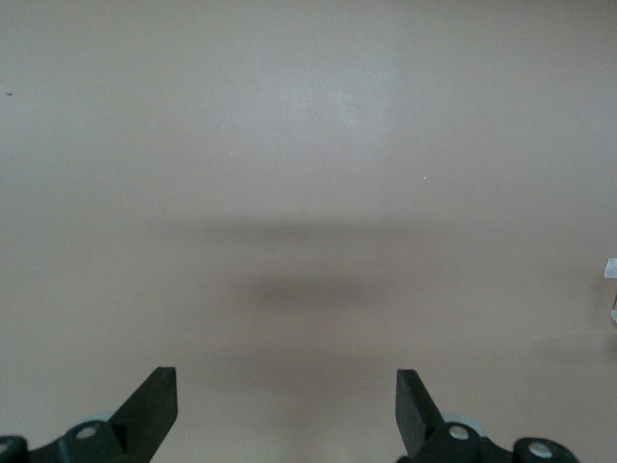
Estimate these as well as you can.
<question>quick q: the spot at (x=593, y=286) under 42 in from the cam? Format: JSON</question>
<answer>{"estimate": true}</answer>
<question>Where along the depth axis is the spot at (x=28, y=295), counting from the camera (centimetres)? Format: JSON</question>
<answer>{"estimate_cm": 57.8}</answer>
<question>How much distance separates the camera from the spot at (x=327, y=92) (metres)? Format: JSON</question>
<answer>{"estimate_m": 0.513}</answer>
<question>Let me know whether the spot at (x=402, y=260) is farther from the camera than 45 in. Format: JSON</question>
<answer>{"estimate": false}</answer>
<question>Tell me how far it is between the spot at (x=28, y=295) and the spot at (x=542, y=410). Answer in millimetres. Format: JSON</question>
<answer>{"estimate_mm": 845}</answer>
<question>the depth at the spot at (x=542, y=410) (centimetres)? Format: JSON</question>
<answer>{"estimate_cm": 60.8}</answer>
